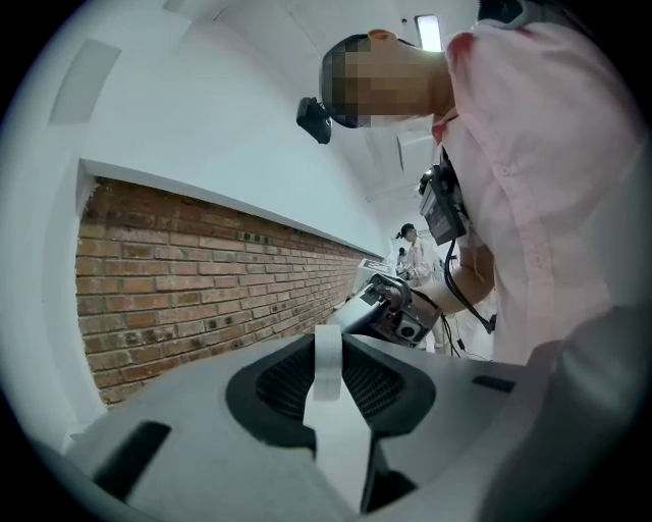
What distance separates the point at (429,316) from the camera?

183 millimetres

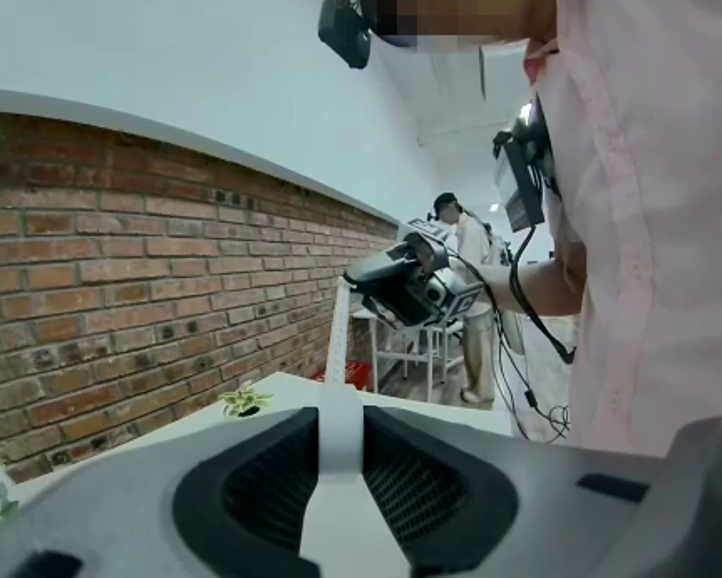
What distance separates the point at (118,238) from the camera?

443 millimetres

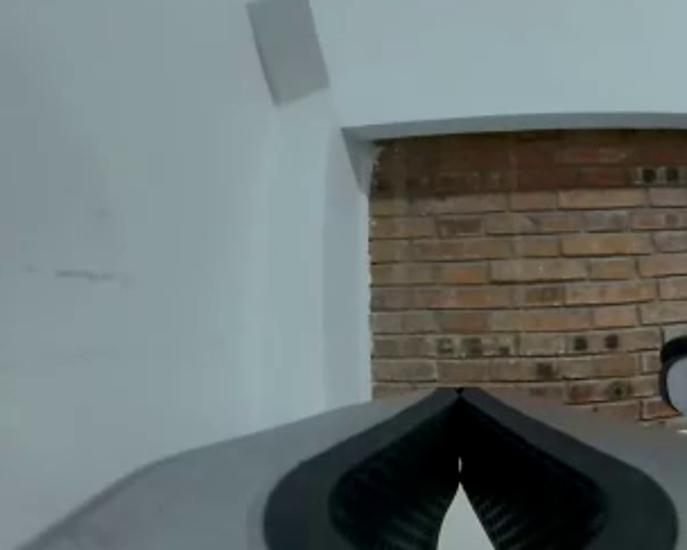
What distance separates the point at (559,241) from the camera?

672 millimetres

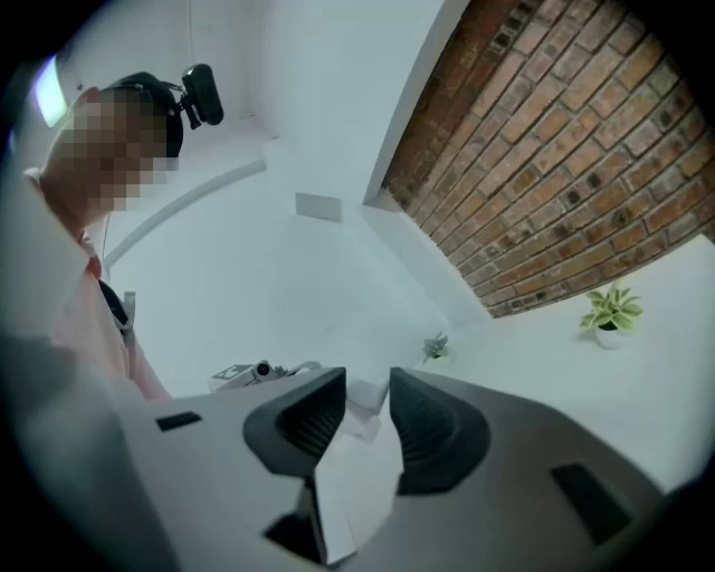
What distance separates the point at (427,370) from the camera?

487 millimetres

